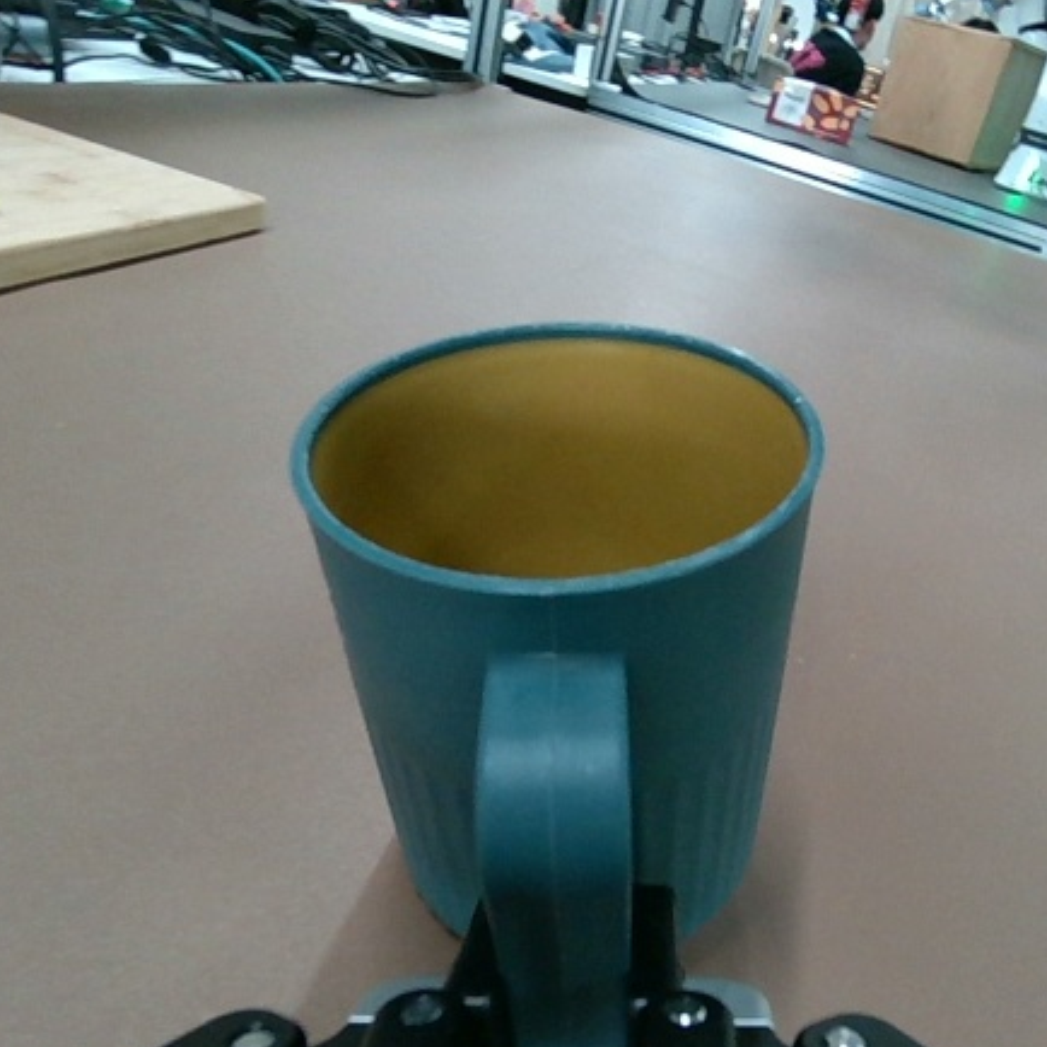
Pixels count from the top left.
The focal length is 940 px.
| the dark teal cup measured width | 7.1 cm |
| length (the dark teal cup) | 11.8 cm |
